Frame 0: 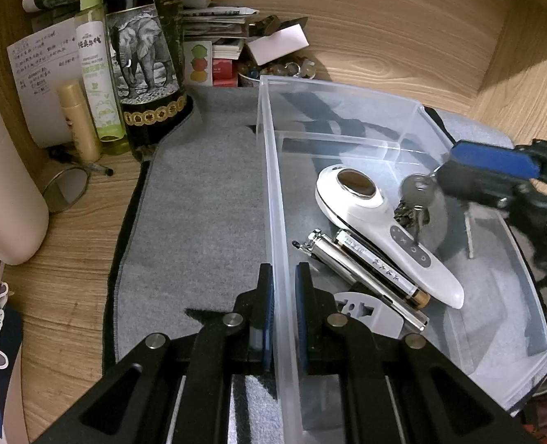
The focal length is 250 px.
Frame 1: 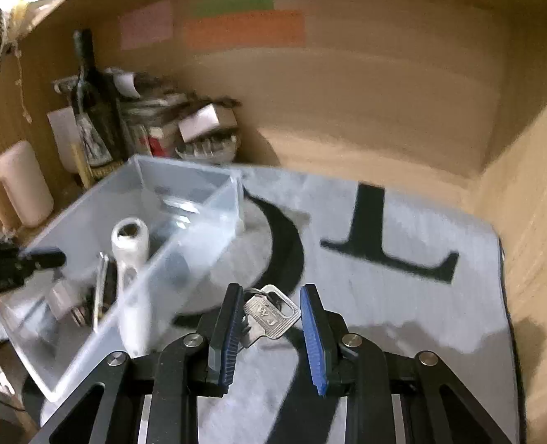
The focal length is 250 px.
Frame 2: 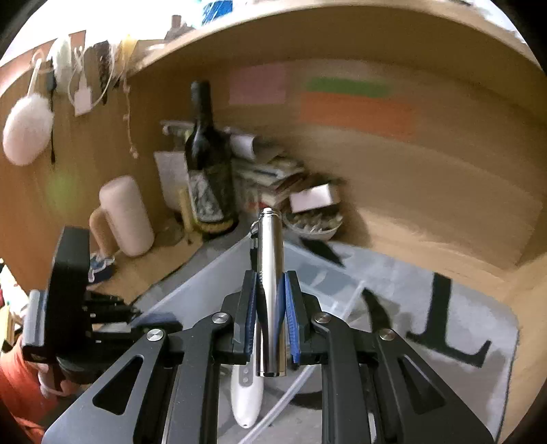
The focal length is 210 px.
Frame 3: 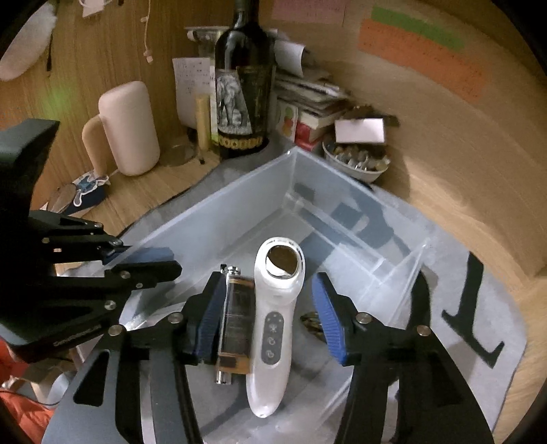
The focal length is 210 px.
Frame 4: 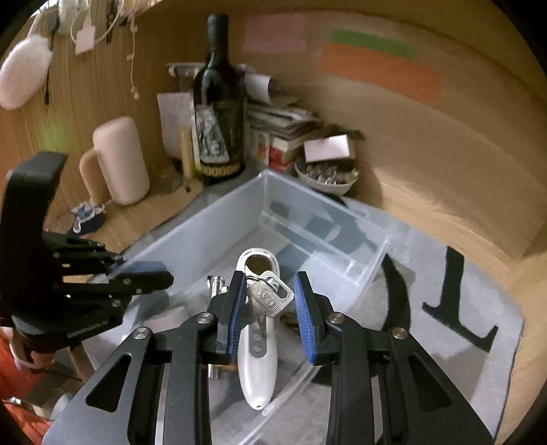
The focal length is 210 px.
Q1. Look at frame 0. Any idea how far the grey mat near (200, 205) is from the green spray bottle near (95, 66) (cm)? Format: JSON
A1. {"value_cm": 18}

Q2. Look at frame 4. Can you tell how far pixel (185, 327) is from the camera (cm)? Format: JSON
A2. {"value_cm": 7}

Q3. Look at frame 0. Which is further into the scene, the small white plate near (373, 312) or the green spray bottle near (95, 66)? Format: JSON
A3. {"value": "green spray bottle"}

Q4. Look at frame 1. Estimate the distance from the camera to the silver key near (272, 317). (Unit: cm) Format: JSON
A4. {"value_cm": 12}

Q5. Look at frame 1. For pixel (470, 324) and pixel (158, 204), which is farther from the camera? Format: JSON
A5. {"value": "pixel (158, 204)"}

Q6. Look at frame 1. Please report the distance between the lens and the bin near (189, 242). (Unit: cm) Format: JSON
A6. {"value_cm": 20}

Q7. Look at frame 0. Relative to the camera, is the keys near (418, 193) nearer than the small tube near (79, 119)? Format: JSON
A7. {"value": true}

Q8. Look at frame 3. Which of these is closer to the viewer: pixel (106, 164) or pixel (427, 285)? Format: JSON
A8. {"value": "pixel (427, 285)"}

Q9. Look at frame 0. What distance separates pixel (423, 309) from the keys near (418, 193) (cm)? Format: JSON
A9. {"value_cm": 9}

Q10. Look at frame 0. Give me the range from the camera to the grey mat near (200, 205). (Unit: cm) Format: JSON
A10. {"value_cm": 20}

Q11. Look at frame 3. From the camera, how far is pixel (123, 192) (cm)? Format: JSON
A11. {"value_cm": 28}

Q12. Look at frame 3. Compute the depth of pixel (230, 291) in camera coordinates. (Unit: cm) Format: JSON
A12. {"value_cm": 16}

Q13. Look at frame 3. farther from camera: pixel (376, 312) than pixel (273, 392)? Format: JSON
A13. {"value": true}

